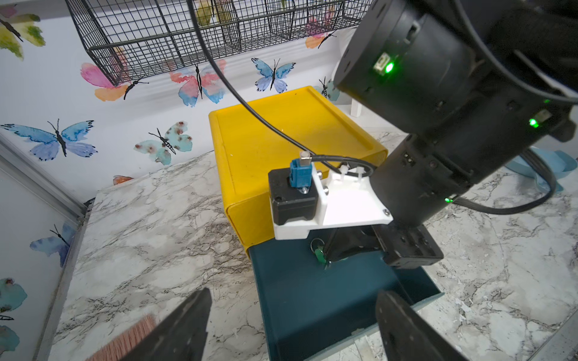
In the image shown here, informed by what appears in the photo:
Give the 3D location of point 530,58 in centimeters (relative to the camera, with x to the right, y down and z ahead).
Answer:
(10.3, -5.1, 8.8)

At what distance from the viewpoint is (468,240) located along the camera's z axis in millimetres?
374

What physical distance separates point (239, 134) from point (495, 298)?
1.463ft

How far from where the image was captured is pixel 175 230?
454 millimetres

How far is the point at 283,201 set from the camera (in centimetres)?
12.7

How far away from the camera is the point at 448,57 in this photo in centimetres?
9.1

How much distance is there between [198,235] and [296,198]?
1.266ft

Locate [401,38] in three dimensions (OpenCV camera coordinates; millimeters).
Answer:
(47, -58, 86)

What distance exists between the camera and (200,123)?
23.70 inches

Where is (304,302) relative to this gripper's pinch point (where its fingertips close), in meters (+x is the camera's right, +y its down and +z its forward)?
(0.016, 0.091, 0.164)

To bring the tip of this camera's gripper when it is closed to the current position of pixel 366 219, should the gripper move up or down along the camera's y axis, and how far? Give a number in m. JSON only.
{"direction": "up", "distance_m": 0.027}

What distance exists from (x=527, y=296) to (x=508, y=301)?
1.28 inches

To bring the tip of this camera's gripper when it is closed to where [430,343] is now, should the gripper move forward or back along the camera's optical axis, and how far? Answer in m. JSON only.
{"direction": "back", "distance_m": 0.034}

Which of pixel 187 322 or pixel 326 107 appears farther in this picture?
pixel 326 107

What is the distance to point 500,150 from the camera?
10.4 cm

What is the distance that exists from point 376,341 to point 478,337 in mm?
141

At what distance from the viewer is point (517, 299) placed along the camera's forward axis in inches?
12.09

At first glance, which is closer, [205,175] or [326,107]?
[326,107]

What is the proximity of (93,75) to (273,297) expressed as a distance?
56.7 cm

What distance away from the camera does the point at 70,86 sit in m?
0.429

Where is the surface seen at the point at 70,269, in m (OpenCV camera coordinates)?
(-0.459, 0.167, 0.418)

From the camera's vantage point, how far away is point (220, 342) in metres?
0.308

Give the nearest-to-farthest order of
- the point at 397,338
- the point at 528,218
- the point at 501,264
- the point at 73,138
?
the point at 397,338
the point at 501,264
the point at 528,218
the point at 73,138

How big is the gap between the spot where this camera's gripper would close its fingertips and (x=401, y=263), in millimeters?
97

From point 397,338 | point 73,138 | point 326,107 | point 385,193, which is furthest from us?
point 73,138
